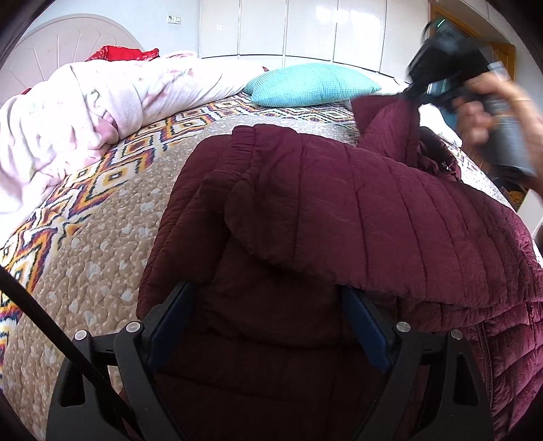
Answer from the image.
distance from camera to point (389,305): 0.098 m.
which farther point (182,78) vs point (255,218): Point (182,78).
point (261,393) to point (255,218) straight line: 0.089 m.
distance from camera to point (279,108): 0.582 m.
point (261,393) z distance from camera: 0.076 m.
